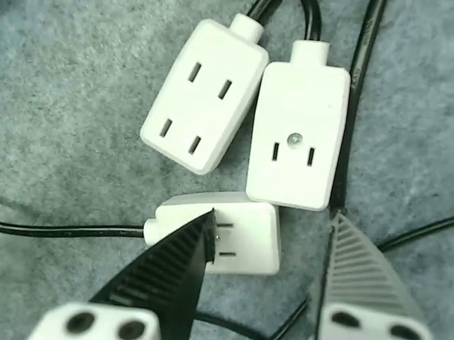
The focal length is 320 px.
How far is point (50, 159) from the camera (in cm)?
14.8
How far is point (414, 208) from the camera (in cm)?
12.2
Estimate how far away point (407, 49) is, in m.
0.11
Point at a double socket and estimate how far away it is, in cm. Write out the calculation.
Pixel: (204, 95)
Edges: (173, 160), (246, 16)
Apparent span = √((246 − 173)² + (160 − 16)²) = 161 px
True span ≈ 5.3 cm
Depth = focal length × true span ÷ apparent span = 320 × 5.3 ÷ 161 = 10.5 cm
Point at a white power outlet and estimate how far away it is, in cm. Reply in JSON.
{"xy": [298, 134], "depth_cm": 10.5}
